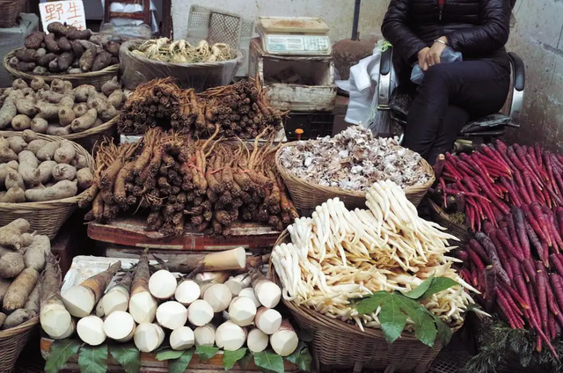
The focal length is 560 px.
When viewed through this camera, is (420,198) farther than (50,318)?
Yes

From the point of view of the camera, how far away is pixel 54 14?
4.97 m

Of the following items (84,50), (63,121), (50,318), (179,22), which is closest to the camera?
(50,318)

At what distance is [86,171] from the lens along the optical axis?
3209 millimetres

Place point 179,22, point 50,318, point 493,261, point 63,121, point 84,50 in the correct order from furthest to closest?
point 179,22, point 84,50, point 63,121, point 493,261, point 50,318

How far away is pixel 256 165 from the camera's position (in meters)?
3.37

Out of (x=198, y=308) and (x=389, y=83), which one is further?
(x=389, y=83)

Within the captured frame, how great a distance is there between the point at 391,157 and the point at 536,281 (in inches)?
41.9

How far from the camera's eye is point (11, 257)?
2568 millimetres

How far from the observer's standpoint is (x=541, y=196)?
10.6 feet

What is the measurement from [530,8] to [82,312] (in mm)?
4779

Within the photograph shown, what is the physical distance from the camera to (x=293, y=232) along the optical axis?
279cm

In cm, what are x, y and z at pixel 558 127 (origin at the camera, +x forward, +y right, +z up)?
(467, 230, 49)

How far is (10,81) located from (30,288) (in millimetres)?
2897

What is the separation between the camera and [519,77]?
4078 millimetres

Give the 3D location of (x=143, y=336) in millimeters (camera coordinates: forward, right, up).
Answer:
(2322, -570, -621)

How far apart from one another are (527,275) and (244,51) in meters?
3.76

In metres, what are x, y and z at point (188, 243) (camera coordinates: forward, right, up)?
(3.02, -0.50, -0.31)

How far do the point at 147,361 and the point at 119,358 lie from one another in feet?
0.45

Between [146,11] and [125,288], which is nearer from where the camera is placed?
[125,288]

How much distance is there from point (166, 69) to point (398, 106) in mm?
1728

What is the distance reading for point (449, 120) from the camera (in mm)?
3994

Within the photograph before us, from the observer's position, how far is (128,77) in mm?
4414
